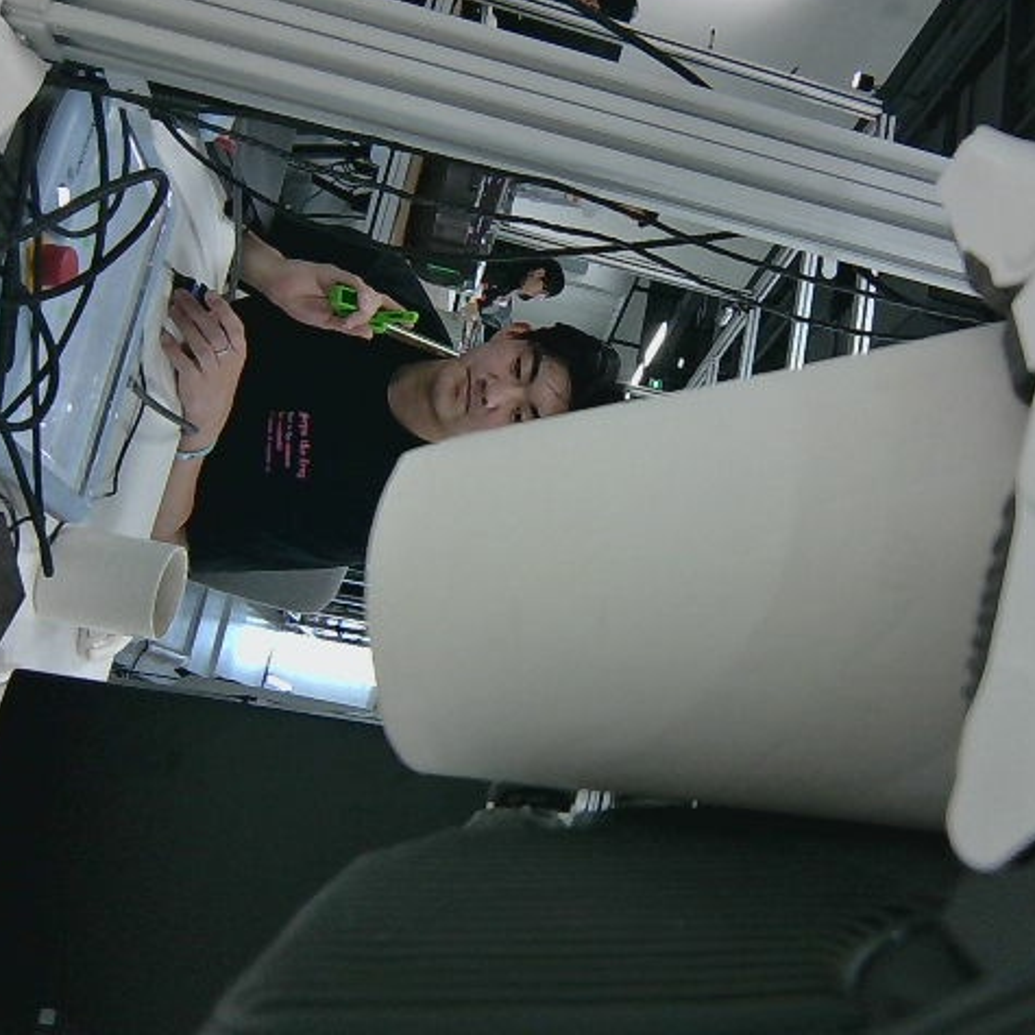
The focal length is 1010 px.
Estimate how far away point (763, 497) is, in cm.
10.8
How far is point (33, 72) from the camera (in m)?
0.459
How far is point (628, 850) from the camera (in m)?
0.098
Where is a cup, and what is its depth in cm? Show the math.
Position in the image: (112, 582)
Endpoints: (100, 628), (119, 536)
Apparent size = sqrt((119 - 100)**2 + (628 - 536)**2) = 94 px
Actual size ~ 7.7 cm
Distance from the camera = focal length * actual size / apparent size = 1010 * 7.7 / 94 = 82.7 cm
